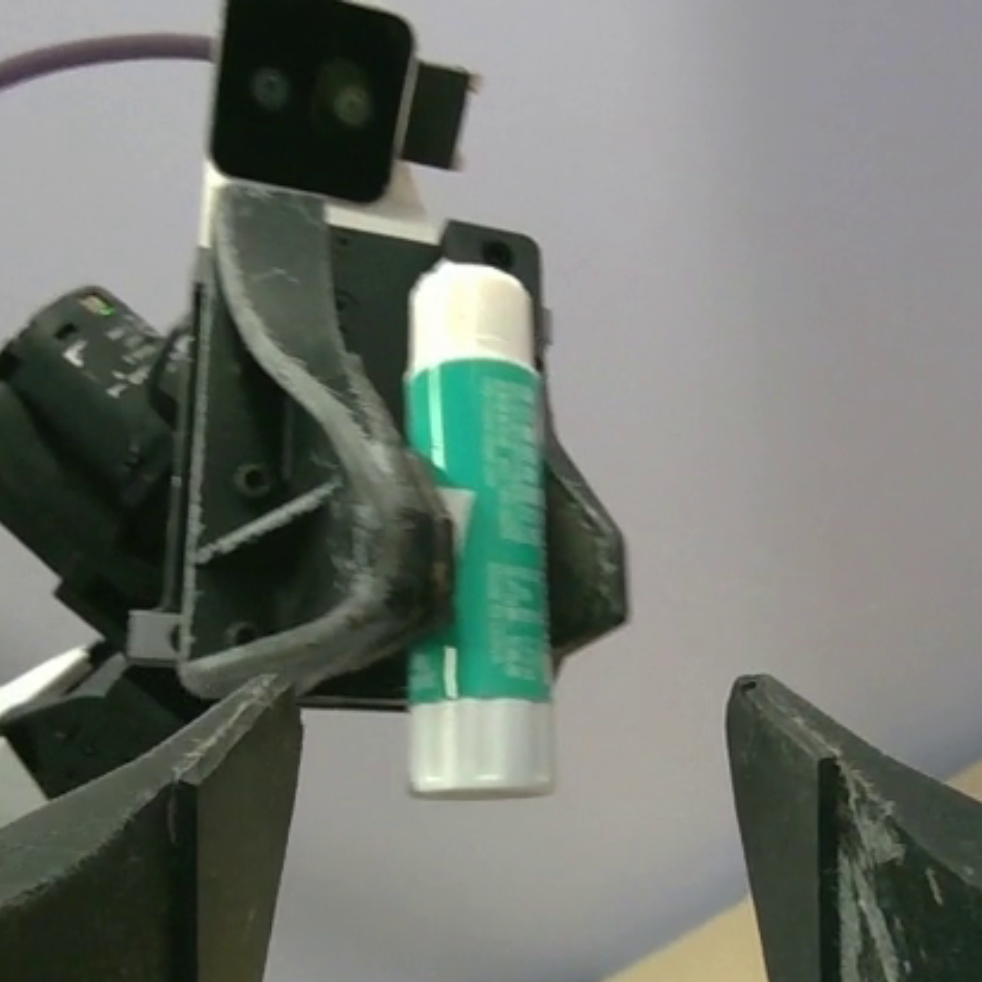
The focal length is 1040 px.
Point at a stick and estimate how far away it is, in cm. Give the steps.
Position in the image: (477, 525)
Edge pixels: (475, 262), (483, 794)
Apparent size = sqrt((483 - 475)**2 + (794 - 262)**2) = 532 px
True size ~ 7.7 cm
Distance = focal length * true size / apparent size = 1040 * 7.7 / 532 = 15.1 cm
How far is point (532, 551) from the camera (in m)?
0.141
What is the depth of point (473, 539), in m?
0.138
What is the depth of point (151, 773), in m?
0.116
